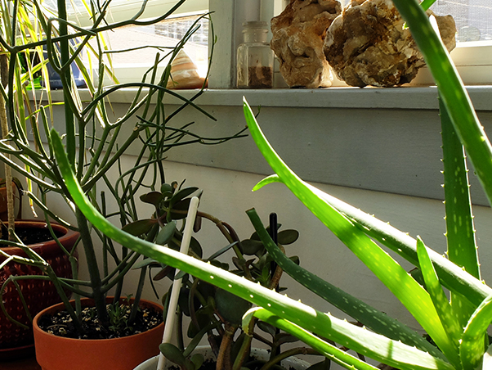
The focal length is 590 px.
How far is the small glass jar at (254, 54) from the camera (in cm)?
85.5
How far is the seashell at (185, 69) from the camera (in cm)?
94.4
